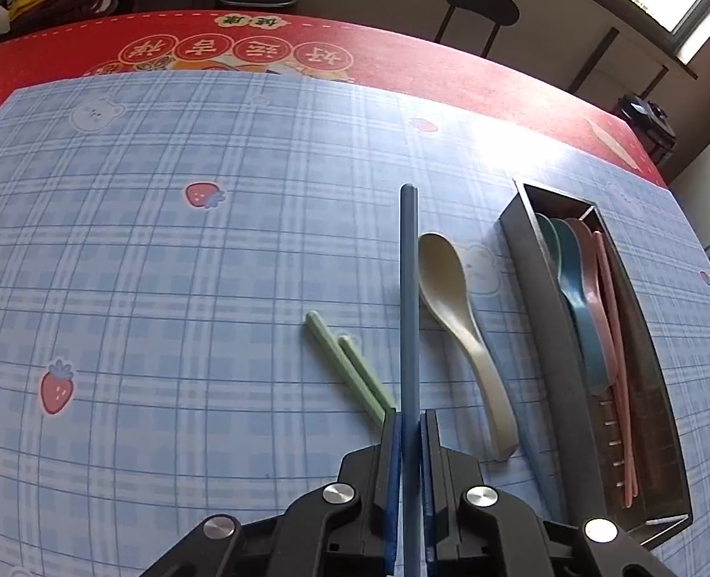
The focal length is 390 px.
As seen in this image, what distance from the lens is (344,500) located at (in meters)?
0.074

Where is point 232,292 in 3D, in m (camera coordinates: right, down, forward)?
(-0.071, 0.002, 0.219)

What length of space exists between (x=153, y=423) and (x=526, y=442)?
8.32 inches

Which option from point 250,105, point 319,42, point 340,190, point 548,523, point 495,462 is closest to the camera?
point 548,523

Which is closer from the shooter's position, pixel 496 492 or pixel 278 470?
pixel 496 492

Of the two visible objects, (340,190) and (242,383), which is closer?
(242,383)

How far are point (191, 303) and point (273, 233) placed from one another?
7.0 centimetres

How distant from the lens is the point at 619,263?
0.855 ft

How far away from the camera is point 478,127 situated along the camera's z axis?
0.384 metres

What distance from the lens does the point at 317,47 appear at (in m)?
0.409

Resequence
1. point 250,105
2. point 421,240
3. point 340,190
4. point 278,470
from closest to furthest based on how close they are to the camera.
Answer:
point 278,470, point 421,240, point 340,190, point 250,105

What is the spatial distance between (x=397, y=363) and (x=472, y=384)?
0.049 meters

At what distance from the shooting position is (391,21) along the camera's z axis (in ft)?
3.394

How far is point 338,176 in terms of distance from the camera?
0.949ft

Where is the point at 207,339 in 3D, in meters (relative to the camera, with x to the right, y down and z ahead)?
(-0.082, 0.027, 0.201)

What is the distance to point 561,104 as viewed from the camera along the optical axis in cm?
51.6

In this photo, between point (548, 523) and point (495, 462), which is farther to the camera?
point (495, 462)

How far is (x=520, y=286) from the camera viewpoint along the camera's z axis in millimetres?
271

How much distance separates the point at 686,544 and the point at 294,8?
128.7 centimetres

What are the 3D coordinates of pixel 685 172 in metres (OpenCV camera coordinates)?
(1.563, -0.616, 1.317)

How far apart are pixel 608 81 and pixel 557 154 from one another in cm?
126.8

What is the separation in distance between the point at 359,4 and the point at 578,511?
1311 millimetres

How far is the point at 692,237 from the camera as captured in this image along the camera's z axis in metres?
0.429
